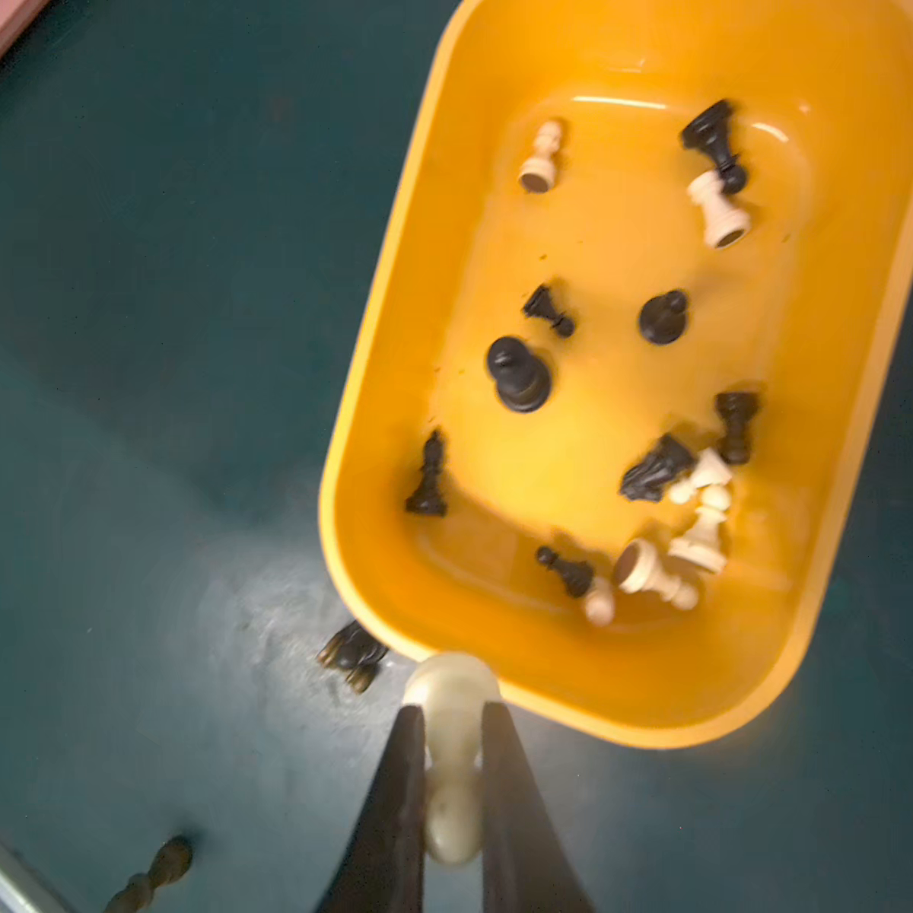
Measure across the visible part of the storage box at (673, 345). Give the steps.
True span ≈ 16.5 cm
Endpoints: (378, 266), (878, 401)
Apparent span = sqrt((878 - 378)^2 + (401 - 266)^2) = 518 px
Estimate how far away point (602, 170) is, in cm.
23.7
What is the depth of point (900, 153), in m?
0.168
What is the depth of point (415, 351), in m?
0.222
